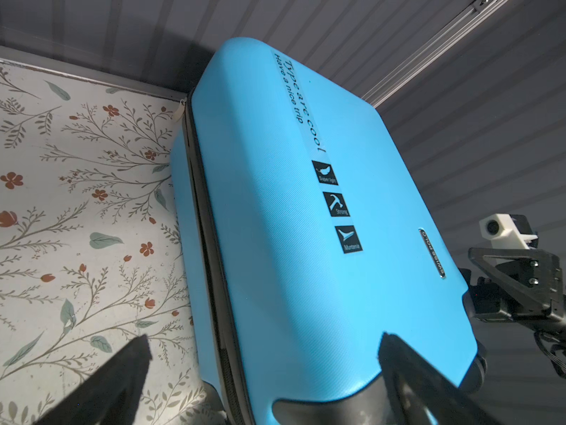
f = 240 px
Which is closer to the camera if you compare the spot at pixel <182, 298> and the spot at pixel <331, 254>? spot at pixel <331, 254>
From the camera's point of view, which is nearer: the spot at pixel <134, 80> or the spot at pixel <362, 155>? spot at pixel <362, 155>
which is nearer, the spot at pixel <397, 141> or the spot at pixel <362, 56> spot at pixel <362, 56>
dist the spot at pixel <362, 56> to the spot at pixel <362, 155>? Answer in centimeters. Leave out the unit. 43
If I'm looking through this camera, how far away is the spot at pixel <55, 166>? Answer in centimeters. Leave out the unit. 25
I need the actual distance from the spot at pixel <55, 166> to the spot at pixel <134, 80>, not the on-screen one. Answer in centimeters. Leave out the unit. 21
